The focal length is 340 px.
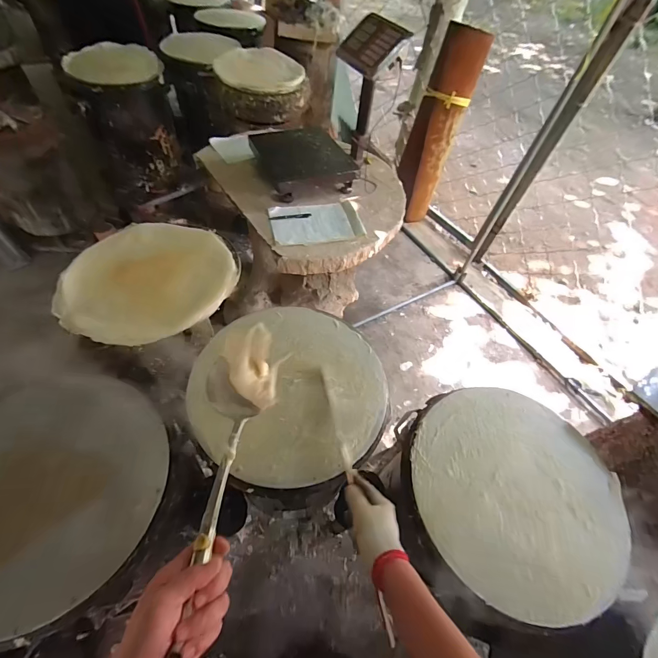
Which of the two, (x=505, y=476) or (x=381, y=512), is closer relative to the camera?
(x=381, y=512)

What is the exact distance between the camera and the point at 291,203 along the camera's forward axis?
3.947 feet

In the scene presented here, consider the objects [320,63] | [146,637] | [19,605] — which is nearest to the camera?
[146,637]

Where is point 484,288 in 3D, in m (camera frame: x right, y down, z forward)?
(0.949, -0.244, 2.097)

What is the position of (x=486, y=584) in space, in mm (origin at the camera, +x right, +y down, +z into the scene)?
(250, 405, 546)

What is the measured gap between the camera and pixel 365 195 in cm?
126.8

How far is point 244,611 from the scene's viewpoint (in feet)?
3.825

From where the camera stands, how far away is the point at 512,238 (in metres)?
2.479

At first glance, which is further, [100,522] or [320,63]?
[320,63]

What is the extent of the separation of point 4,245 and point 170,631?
217.4cm

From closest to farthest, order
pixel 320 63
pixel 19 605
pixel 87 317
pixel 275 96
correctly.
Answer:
1. pixel 19 605
2. pixel 87 317
3. pixel 275 96
4. pixel 320 63

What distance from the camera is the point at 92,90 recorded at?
60.70 inches

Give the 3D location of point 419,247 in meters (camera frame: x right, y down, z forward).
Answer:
(0.618, -0.558, 2.343)

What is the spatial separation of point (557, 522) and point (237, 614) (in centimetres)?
109.9

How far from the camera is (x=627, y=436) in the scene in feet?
2.714

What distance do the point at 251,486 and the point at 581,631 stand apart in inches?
23.40

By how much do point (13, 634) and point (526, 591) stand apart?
75.1 centimetres

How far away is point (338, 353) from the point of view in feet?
2.431

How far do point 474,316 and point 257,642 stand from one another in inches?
68.18

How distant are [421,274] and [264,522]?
159.0 cm

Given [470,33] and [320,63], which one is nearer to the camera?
[470,33]

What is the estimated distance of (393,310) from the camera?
1.923m

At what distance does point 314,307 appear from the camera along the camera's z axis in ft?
4.589
